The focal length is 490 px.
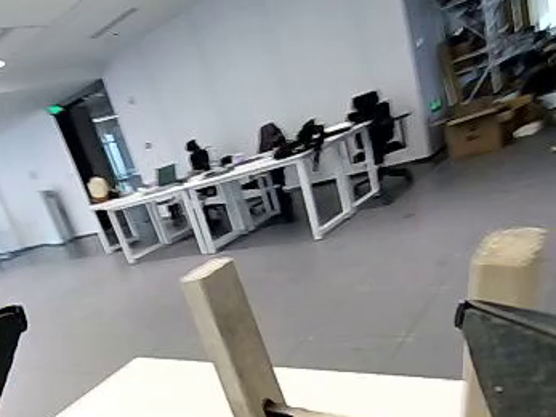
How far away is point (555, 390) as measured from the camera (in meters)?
0.069

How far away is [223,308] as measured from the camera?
0.228 meters

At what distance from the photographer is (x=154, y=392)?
621 millimetres

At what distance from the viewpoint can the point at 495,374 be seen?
0.278 ft

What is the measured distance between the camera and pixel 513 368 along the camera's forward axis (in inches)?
3.11

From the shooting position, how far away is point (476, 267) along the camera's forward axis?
150 mm

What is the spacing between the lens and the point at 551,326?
72 millimetres

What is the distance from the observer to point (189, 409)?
0.553 m
